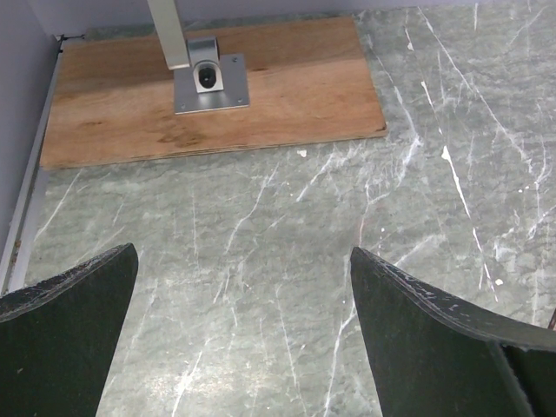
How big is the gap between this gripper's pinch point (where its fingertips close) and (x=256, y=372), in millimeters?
252

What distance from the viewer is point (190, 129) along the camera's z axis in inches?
18.81

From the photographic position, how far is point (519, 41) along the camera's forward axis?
22.41 inches

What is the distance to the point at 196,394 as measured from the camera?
34.9cm

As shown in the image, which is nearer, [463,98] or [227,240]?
[227,240]

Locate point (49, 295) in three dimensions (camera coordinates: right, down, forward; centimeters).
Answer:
(-5.6, 2.1, 8.7)

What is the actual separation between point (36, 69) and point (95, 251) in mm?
312

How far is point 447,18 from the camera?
23.33 inches

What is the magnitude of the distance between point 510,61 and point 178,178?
0.495 m

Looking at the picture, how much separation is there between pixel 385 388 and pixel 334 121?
411 mm

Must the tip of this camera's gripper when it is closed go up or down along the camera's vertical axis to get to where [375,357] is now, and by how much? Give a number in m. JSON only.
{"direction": "down", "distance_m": 0.029}

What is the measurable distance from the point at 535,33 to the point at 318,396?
1.971 feet

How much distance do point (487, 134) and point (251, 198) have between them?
0.314 metres

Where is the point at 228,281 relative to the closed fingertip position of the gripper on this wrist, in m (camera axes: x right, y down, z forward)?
(-0.039, 0.060, 0.251)

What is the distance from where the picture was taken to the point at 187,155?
470 mm

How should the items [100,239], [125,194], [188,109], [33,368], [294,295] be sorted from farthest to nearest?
[188,109], [125,194], [100,239], [294,295], [33,368]

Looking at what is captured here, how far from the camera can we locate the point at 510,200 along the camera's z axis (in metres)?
0.447

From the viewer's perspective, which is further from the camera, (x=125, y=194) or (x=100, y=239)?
(x=125, y=194)

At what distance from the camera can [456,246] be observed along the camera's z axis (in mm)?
421

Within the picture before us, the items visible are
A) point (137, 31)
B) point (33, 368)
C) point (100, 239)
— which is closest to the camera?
point (33, 368)

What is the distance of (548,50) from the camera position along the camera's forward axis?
22.04 inches

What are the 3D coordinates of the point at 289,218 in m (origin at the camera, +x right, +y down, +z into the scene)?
(0.013, 0.012, 0.434)

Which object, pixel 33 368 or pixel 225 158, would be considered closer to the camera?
pixel 33 368

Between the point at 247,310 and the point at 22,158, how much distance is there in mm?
373

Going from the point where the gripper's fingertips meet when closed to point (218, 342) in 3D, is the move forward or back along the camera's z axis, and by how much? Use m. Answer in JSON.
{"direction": "forward", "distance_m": 0.223}

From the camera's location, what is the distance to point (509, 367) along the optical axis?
58mm

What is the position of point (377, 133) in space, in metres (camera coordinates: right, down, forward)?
(0.125, -0.095, 0.481)
